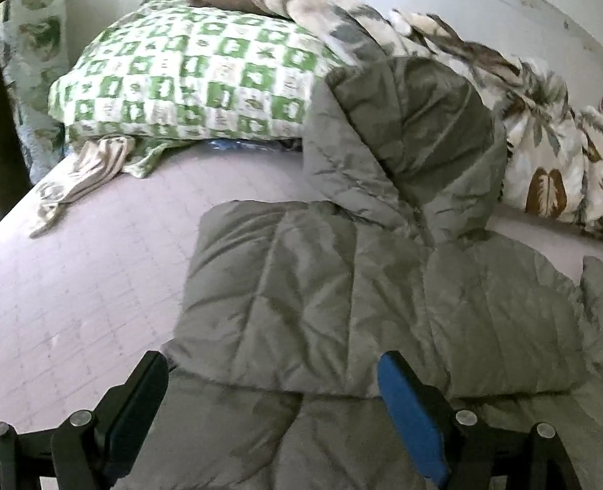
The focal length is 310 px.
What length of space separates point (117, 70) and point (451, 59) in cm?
61.1

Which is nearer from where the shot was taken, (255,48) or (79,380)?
(79,380)

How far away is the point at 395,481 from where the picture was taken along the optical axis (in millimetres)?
143

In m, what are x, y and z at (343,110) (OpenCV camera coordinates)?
(0.057, -0.172, 0.370)

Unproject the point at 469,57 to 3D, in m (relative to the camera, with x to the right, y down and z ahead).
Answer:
(0.365, -0.402, 0.501)

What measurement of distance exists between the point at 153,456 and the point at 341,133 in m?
0.363

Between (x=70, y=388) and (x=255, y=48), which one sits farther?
(x=255, y=48)

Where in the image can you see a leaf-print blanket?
(550,151)

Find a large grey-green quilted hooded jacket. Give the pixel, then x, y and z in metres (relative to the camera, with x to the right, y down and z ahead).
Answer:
[323, 329], at (0.015, 0.057, 0.207)

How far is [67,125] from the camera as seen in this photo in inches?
15.23

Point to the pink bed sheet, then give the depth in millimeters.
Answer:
(45, 329), 213 millimeters

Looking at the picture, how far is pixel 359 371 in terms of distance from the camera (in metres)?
0.193

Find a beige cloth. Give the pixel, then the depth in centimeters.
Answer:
[85,176], 38.3 centimeters

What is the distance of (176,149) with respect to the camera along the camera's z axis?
0.494 metres

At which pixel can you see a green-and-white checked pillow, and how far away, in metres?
(191,75), 0.371 metres

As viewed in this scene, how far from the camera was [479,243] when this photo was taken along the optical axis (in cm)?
36.9

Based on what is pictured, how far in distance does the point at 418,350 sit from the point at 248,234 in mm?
165

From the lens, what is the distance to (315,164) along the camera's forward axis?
374 millimetres

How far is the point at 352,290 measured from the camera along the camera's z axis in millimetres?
238

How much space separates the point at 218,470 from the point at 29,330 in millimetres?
235

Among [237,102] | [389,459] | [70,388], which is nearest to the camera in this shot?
[389,459]

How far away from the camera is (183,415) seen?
0.159 meters
